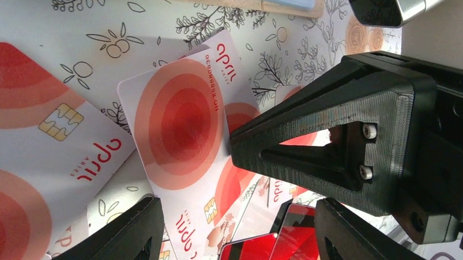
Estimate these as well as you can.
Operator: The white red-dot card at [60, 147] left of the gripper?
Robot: yep
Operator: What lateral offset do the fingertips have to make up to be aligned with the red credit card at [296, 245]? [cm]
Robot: From here, 4.9 cm to the right.
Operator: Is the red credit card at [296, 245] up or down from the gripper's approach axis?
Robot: Move the gripper down.
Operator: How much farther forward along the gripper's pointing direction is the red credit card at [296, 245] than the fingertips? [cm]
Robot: Estimated 7.5 cm.
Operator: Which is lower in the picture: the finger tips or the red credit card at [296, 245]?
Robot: The red credit card at [296, 245] is lower in the picture.
